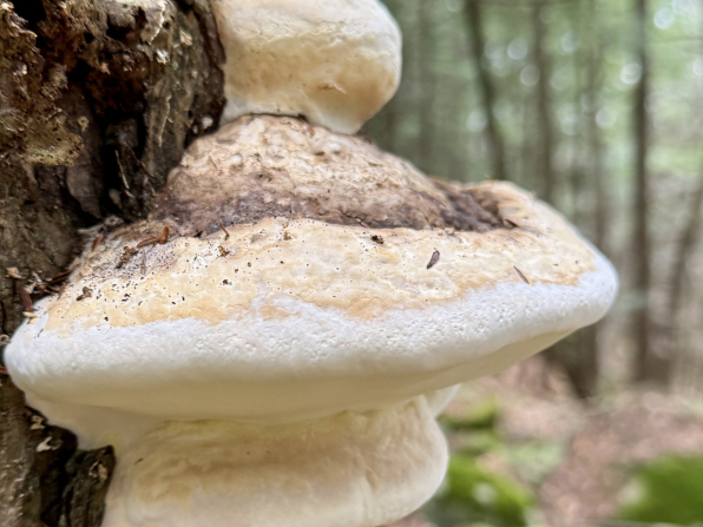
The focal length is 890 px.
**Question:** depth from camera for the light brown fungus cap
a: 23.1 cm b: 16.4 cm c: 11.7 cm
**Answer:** a: 23.1 cm

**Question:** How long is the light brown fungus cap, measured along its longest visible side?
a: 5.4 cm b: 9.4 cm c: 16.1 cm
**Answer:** c: 16.1 cm

